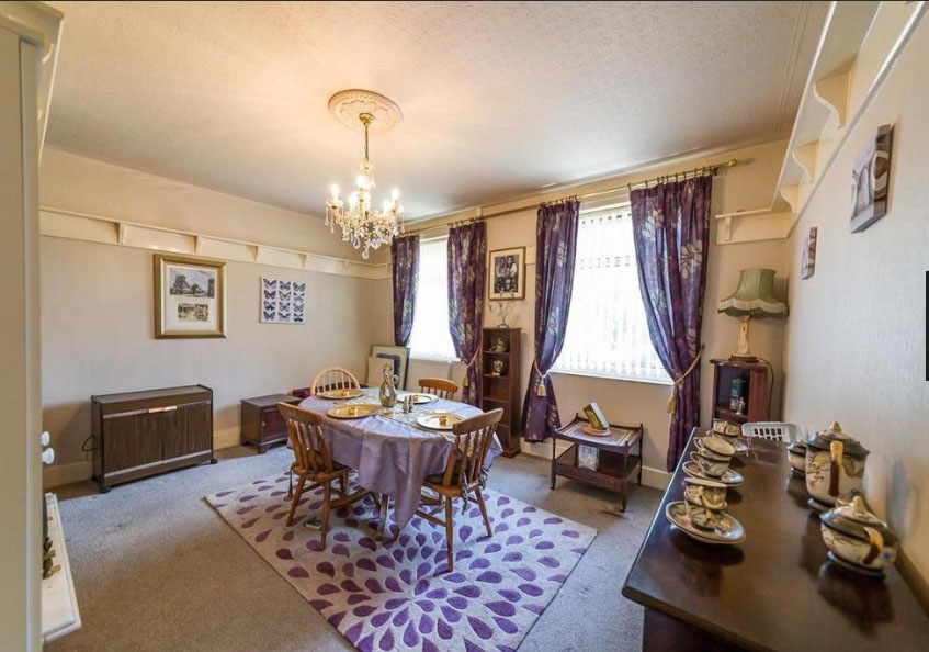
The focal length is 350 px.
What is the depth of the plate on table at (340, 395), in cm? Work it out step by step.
Edges: (317, 395), (362, 393)
Actual size ≈ 36.4 cm
Size in pixels = √((362 − 317)² + (395 − 393)²) = 45 px
Distance from the camera = focal length × actual size / size in pixels = 350 × 36.4 / 45 = 283.1 cm
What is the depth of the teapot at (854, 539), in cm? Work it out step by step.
Edges: (828, 509), (883, 573)
Actual size ≈ 19.0 cm
Size in pixels = √((883 − 828)² + (573 − 509)²) = 84 px
Distance from the camera = focal length × actual size / size in pixels = 350 × 19.0 / 84 = 79.2 cm
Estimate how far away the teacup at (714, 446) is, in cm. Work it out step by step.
Edges: (697, 440), (735, 455)
Actual size ≈ 15.1 cm
Size in pixels = √((735 − 697)² + (455 − 440)²) = 41 px
Distance from the camera = focal length × actual size / size in pixels = 350 × 15.1 / 41 = 128.9 cm
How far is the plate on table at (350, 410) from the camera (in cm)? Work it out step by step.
Edges: (326, 413), (380, 409)
Actual size ≈ 36.1 cm
Size in pixels = √((380 − 326)² + (413 − 409)²) = 54 px
Distance from the camera = focal length × actual size / size in pixels = 350 × 36.1 / 54 = 234.0 cm
